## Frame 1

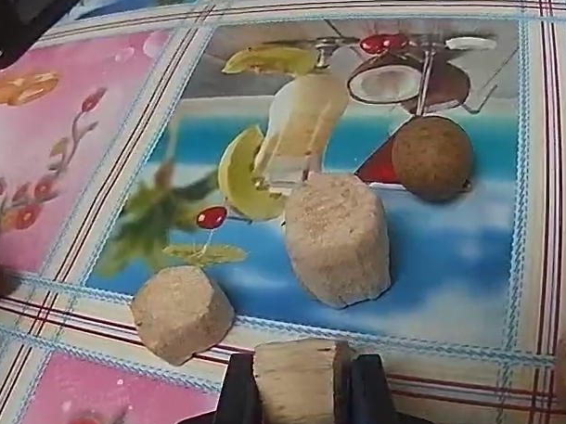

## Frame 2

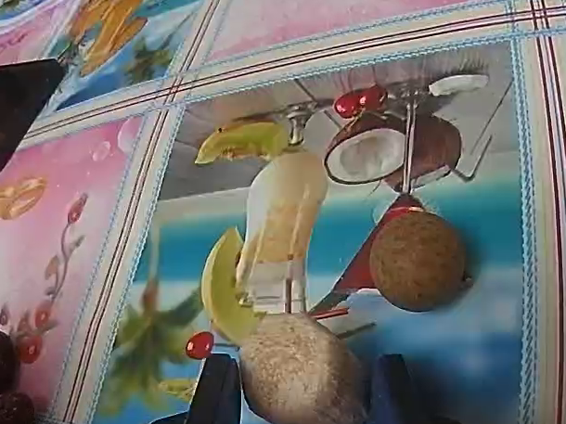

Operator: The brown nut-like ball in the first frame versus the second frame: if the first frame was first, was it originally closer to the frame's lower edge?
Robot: no
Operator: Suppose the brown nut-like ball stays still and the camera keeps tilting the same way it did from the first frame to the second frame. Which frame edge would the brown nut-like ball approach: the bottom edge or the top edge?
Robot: the bottom edge
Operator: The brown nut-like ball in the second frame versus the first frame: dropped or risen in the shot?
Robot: dropped
